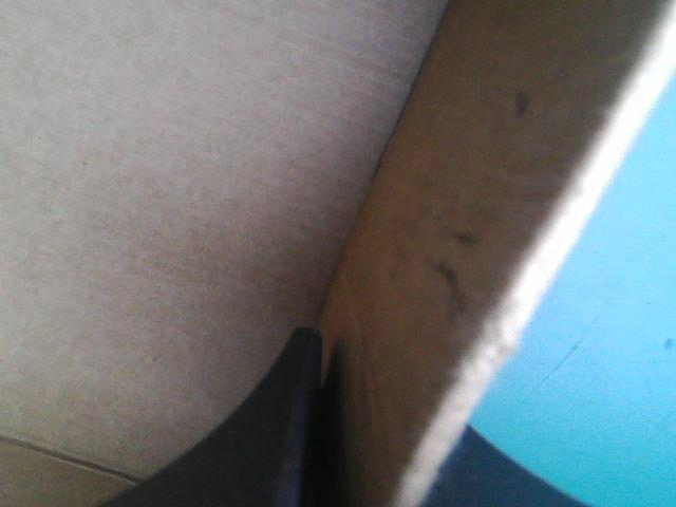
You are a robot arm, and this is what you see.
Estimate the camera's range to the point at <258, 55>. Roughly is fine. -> 6 inches
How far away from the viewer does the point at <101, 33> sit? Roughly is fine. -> 6 inches
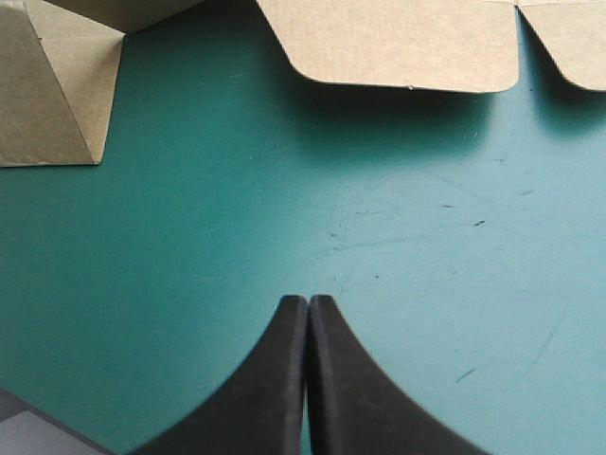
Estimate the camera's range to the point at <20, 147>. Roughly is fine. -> 12 inches
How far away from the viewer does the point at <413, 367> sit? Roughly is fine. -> 9 inches
